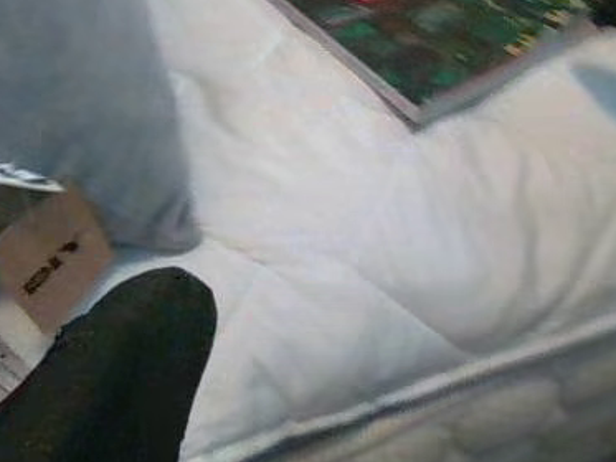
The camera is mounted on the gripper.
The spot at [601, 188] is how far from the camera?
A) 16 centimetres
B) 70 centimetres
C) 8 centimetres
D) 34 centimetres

D

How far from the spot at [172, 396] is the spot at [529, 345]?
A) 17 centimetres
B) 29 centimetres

B

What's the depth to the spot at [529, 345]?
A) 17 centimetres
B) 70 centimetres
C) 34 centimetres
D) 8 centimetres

C

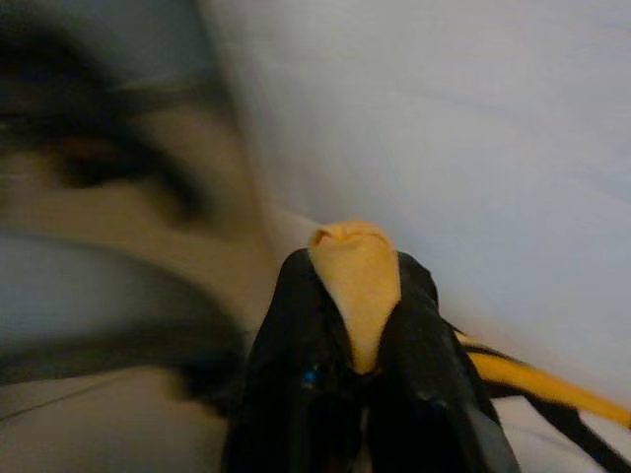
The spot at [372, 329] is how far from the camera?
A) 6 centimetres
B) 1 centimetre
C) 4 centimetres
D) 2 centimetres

A

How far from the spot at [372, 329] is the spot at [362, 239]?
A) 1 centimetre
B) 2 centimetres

B

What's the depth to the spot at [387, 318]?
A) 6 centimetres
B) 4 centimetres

A

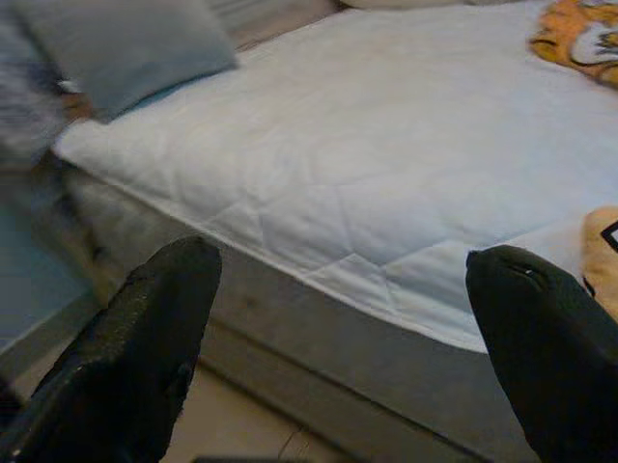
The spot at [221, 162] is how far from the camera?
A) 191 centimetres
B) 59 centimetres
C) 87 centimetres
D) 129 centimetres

B

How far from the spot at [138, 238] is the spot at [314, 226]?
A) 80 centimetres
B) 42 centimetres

B

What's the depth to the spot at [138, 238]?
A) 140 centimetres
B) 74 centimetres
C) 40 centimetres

B

